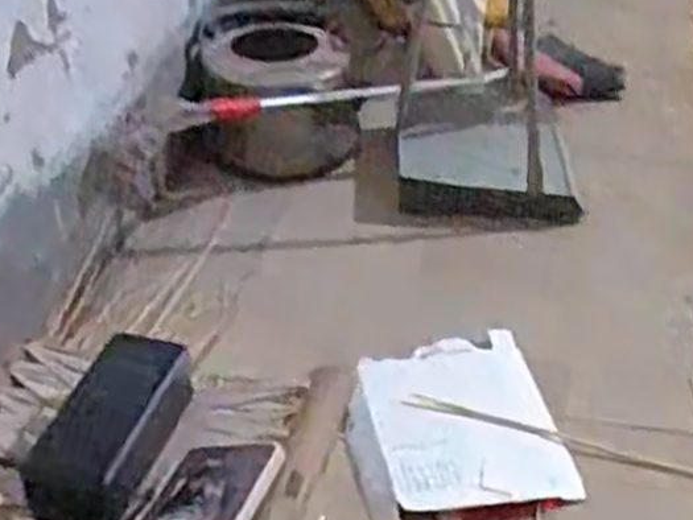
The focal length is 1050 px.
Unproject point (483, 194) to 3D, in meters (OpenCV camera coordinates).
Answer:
(0.205, -0.098, 1.566)

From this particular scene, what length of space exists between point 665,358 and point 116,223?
74.6cm

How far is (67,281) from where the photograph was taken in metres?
1.327

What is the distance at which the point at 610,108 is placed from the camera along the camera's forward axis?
6.030 feet

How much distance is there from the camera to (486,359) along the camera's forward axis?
49.38 inches

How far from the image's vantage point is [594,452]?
114.7 cm

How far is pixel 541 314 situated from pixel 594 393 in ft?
0.452

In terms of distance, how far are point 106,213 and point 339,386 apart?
2.185 feet

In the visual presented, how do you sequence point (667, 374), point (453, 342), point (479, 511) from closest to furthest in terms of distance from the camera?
point (479, 511), point (453, 342), point (667, 374)

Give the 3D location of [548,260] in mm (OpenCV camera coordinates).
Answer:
(290, 1, 1494)

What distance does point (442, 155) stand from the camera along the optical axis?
1696 mm

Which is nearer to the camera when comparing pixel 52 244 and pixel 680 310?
pixel 52 244

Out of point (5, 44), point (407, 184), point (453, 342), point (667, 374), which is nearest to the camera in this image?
point (5, 44)

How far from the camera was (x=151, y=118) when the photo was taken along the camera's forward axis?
138.4 centimetres

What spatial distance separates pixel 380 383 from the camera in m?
1.191

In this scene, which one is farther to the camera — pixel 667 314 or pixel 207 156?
pixel 207 156

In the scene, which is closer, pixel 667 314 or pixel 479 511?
pixel 479 511

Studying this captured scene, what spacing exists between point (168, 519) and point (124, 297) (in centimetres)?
69.2

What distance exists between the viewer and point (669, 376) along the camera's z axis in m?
1.434

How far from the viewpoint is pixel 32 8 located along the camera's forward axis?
3.994 feet

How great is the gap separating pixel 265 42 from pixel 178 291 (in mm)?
451

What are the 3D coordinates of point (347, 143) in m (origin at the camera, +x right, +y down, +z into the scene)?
(0.008, -0.176, 1.636)

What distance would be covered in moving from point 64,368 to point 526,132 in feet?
3.501
